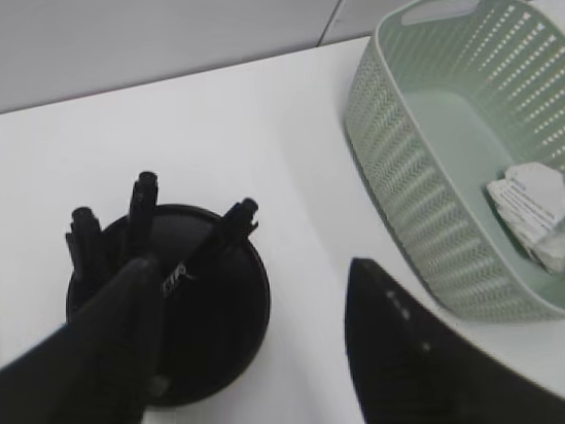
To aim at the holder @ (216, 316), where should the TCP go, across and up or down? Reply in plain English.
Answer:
Lining up the fingers on the holder @ (216, 316) means moving them 1.5 centimeters left and 7.4 centimeters down.
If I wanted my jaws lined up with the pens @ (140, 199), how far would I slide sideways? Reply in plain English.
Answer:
Measured left/right from the fingertips, the pens @ (140, 199) sit 4.5 centimeters left.
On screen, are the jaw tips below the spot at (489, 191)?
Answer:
Yes.
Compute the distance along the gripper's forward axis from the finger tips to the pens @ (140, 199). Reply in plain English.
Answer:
Ignoring sideways offset, the pens @ (140, 199) are ahead of the fingertips along the gripper's axis by 8.9 centimeters.
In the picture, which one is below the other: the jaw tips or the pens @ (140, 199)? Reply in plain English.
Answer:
In the picture, the jaw tips are below the pens @ (140, 199).
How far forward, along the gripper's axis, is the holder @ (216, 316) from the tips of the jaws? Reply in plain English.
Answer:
The axial distance from the jaws to the holder @ (216, 316) is 9.1 centimeters.
